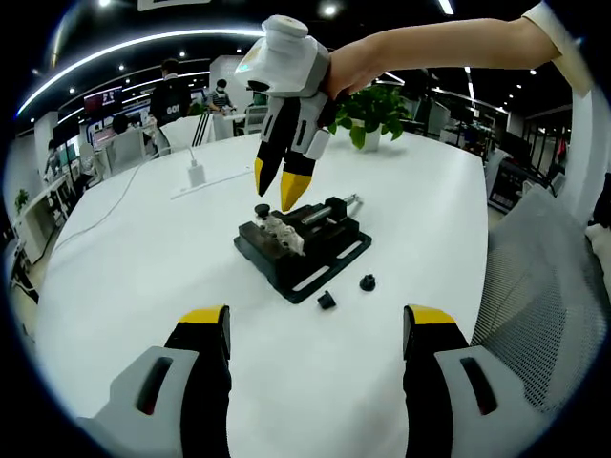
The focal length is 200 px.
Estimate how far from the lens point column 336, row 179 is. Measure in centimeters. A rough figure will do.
48
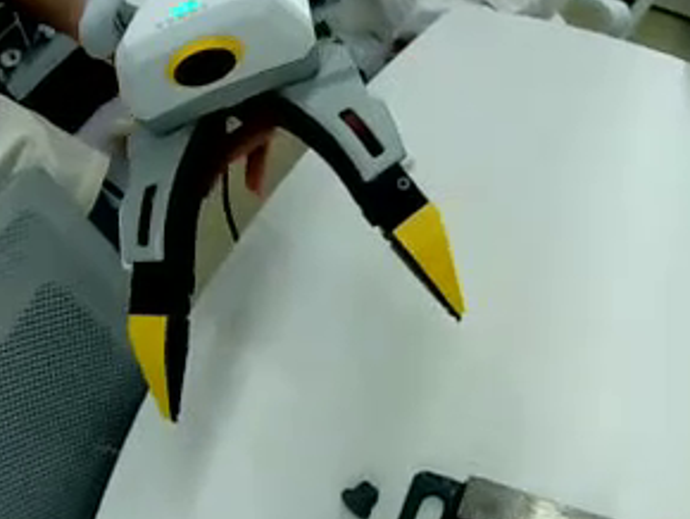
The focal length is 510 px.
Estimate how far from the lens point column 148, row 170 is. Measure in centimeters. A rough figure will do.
21
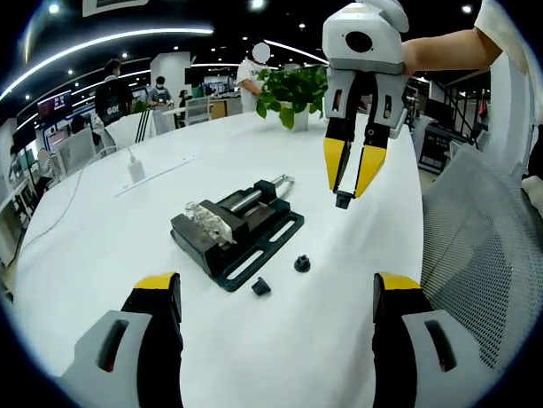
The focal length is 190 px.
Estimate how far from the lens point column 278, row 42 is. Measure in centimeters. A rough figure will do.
401
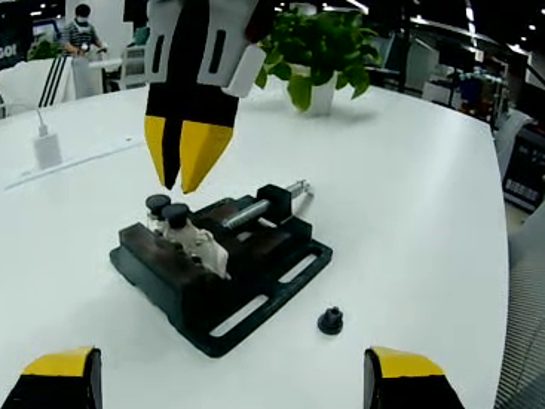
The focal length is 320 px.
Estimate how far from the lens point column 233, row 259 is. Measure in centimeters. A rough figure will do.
20
